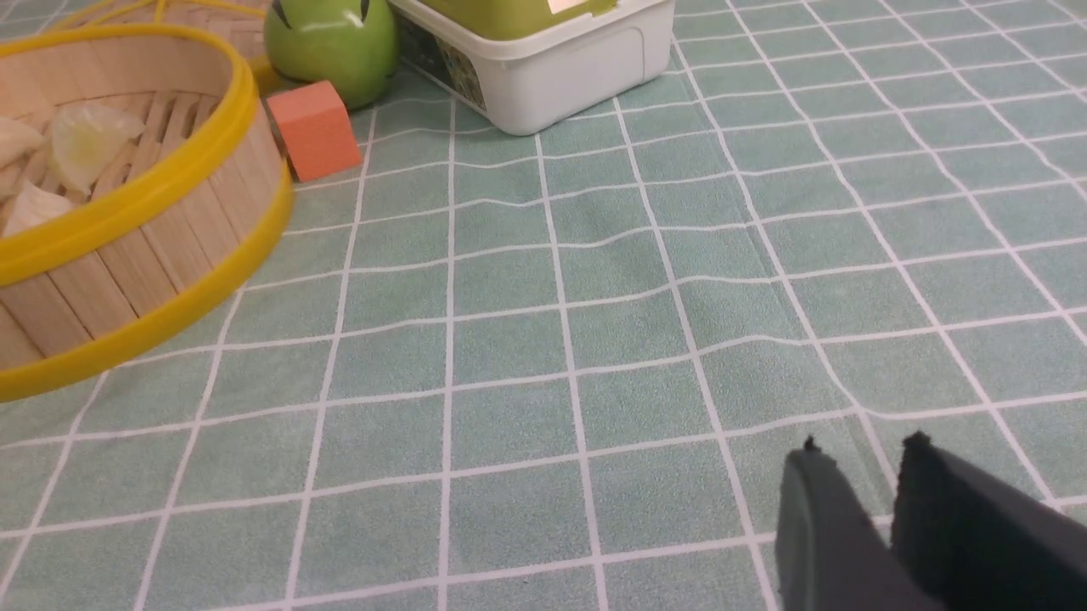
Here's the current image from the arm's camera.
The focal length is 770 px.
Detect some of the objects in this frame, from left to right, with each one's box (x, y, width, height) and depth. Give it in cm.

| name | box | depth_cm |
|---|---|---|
| round bamboo steamer basket | [0, 24, 293, 377] | 31.8 |
| white dumpling | [0, 117, 44, 51] | 39.9 |
| white dumpling | [0, 181, 77, 57] | 31.9 |
| white dumpling | [49, 102, 96, 93] | 37.7 |
| orange block | [268, 81, 94, 101] | 39.1 |
| white plastic container | [390, 0, 285, 136] | 40.2 |

